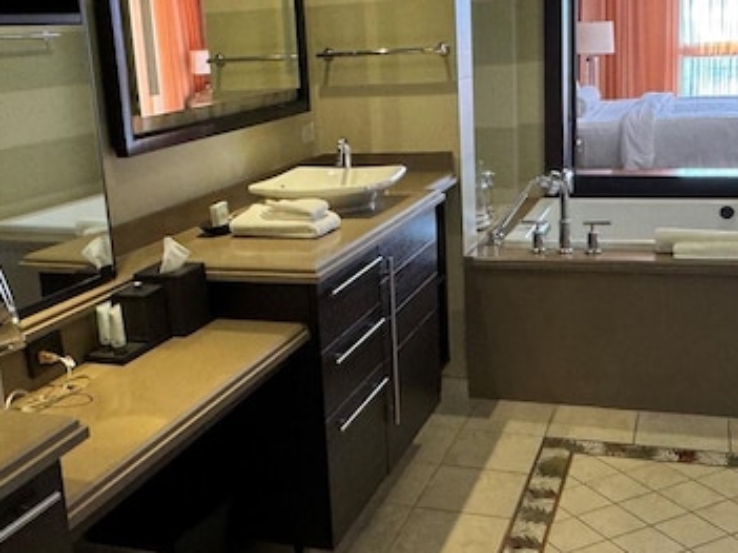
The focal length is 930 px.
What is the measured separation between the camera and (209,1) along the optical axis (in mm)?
2762

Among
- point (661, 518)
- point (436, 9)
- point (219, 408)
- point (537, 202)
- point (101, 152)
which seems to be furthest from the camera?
point (537, 202)

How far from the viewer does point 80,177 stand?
2103 mm

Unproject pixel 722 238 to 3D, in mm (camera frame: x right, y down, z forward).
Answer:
(1235, -133, 3260)

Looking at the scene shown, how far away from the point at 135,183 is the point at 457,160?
132 cm

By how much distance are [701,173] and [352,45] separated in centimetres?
204

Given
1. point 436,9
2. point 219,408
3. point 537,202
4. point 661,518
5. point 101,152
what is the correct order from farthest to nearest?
1. point 537,202
2. point 436,9
3. point 661,518
4. point 101,152
5. point 219,408

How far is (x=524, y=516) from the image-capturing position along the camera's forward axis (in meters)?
2.72

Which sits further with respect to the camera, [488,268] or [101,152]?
[488,268]

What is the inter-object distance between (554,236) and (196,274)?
2.39 metres

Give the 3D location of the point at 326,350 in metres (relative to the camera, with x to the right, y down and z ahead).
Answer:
(-0.10, 0.18, 2.24)

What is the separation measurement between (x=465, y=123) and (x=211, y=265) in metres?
1.47

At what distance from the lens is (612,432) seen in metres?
3.24

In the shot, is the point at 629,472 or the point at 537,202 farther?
the point at 537,202

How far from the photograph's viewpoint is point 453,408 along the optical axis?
3488mm

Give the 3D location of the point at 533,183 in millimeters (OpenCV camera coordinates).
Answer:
(761, -430, 4310)

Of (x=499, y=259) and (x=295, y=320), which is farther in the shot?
(x=499, y=259)

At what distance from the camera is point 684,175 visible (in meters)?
4.50

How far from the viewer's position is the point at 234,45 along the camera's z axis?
2890mm

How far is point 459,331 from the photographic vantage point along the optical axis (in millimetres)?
3516

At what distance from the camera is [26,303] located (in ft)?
6.31

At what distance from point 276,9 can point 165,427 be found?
6.22 feet

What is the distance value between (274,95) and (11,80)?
4.30ft
